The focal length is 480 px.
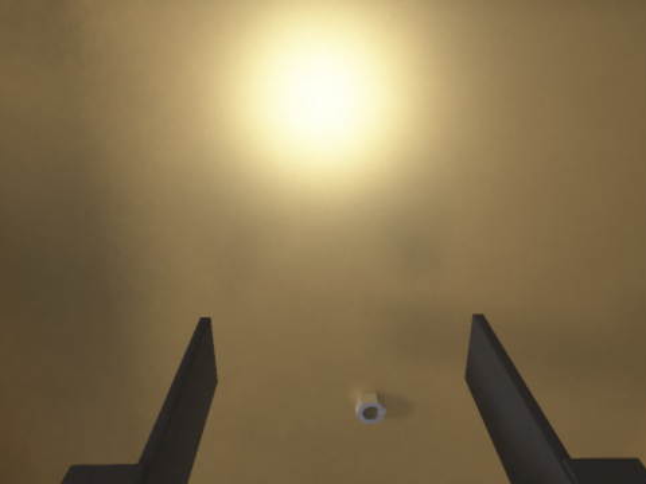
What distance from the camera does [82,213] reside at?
146 millimetres

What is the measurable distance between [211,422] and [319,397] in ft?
0.137

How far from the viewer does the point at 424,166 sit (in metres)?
0.144

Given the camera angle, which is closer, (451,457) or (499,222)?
(499,222)

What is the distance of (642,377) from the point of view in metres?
0.179

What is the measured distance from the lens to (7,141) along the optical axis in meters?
0.137

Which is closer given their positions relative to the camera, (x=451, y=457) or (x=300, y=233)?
(x=300, y=233)

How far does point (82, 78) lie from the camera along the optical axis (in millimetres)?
131

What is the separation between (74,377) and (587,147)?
0.184m

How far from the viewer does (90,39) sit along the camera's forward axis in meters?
0.127

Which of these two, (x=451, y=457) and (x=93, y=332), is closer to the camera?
(x=93, y=332)

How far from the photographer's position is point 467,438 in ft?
0.618

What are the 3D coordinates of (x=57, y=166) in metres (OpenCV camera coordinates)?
(-0.077, -0.022, 0.140)

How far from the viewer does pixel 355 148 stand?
0.141 m

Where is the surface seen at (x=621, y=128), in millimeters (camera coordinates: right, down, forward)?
(87, -33, 141)

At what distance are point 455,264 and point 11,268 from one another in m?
0.141

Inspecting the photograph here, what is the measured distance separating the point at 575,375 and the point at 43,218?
0.617ft
